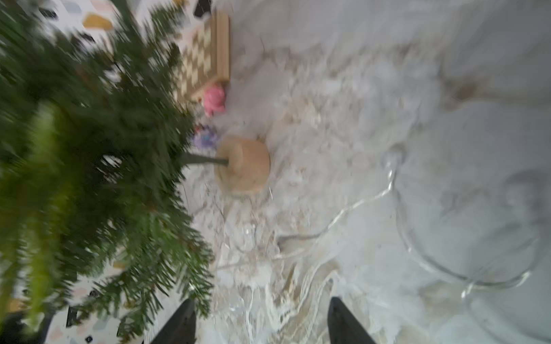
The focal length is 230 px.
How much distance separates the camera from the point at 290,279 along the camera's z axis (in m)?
0.28

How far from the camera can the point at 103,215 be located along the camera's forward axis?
0.519 ft

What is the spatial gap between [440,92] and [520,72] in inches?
1.64

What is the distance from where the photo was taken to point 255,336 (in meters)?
0.31

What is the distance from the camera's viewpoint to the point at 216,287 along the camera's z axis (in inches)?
15.39

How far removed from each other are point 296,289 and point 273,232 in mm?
70

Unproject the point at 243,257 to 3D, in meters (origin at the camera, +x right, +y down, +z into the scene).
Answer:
(-0.050, 0.123, 0.345)

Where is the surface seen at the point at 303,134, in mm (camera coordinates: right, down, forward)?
(33, -43, 285)

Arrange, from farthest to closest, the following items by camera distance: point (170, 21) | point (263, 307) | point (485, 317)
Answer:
point (263, 307), point (170, 21), point (485, 317)

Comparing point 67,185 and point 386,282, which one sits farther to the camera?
point 386,282

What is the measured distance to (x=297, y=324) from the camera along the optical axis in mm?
264

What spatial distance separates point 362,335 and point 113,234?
0.18 meters

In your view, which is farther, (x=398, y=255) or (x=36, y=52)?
(x=398, y=255)

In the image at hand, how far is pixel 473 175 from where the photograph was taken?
6.72 inches

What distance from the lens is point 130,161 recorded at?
0.17m

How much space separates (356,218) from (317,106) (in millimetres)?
127

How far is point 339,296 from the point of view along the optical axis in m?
0.23

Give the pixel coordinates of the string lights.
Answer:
[339, 217]
